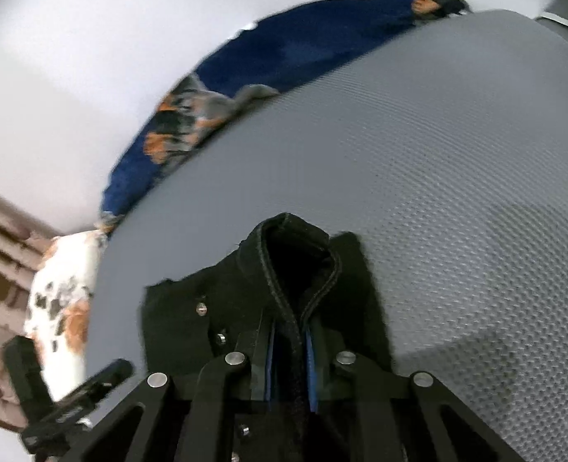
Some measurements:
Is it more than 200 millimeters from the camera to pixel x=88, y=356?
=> Yes.
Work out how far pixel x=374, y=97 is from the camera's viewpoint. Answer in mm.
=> 245 millimeters.
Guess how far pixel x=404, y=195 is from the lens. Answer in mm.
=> 178 millimeters.
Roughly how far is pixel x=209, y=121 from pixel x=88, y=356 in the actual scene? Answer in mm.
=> 647 millimeters.
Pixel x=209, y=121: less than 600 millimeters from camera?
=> Yes.
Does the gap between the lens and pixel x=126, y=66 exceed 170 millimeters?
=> Yes.
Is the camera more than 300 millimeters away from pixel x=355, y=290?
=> No.
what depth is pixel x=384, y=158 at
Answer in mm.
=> 203 millimeters.
